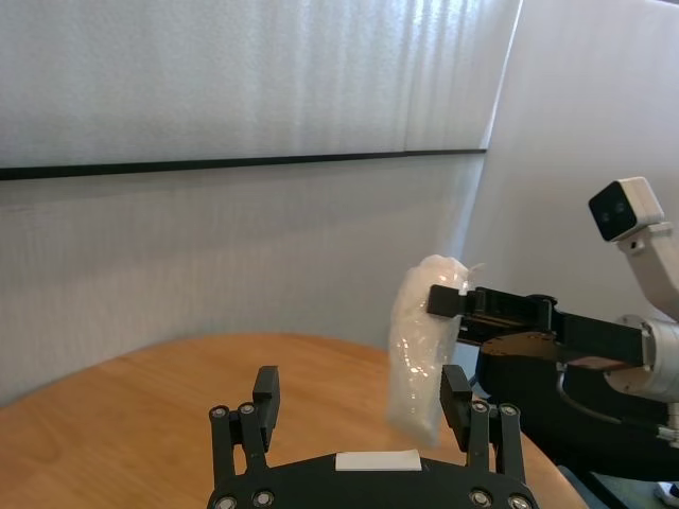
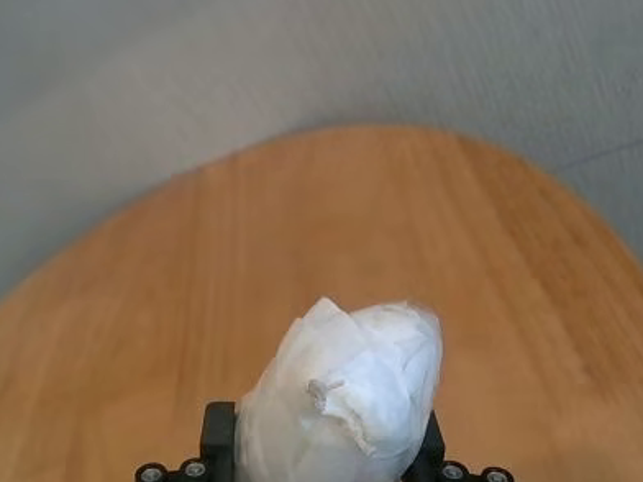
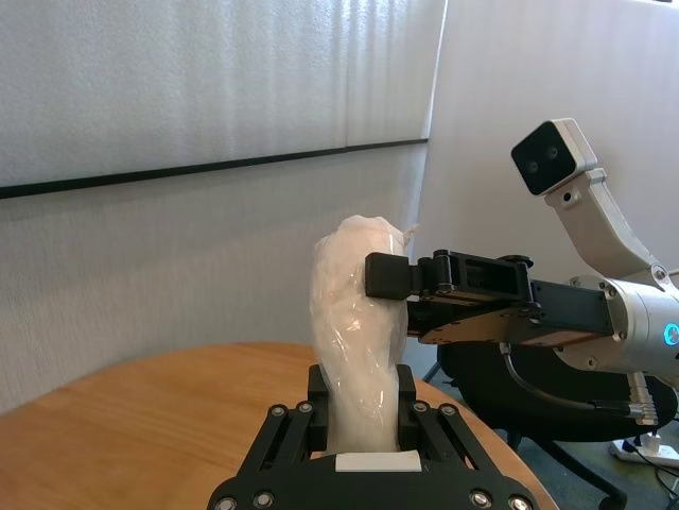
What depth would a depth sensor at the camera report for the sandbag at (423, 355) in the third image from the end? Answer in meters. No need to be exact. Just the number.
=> 0.27
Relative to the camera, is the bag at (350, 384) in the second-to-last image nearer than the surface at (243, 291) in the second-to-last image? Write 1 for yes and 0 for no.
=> 1
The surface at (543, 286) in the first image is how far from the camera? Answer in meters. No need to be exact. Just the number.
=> 1.21
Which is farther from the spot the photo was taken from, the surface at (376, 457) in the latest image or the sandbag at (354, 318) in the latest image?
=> sandbag at (354, 318) in the latest image
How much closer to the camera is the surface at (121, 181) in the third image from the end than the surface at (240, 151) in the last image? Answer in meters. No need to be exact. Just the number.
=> 0.16
